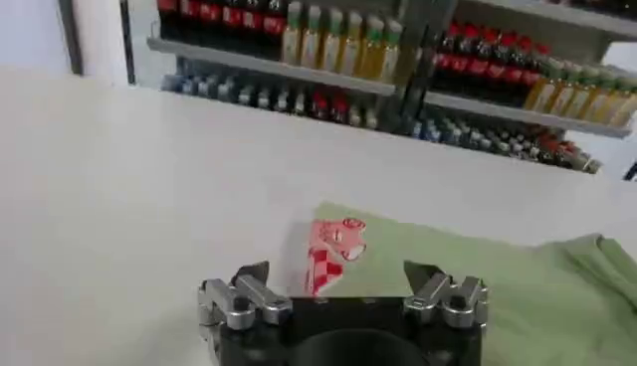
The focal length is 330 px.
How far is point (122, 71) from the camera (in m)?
1.783
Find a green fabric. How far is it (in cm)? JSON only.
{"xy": [519, 287], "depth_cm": 29.2}
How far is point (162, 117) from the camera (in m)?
0.444
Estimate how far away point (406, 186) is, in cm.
41.8
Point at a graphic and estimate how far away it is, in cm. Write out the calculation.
Pixel: (330, 256)
Opposite edges: (307, 255), (357, 257)
Size in pixels = √((357 − 307)² + (257 − 255)²) = 50 px
Physical size ≈ 4.4 cm
Depth = focal length × physical size / size in pixels = 330 × 4.4 / 50 = 29.0 cm
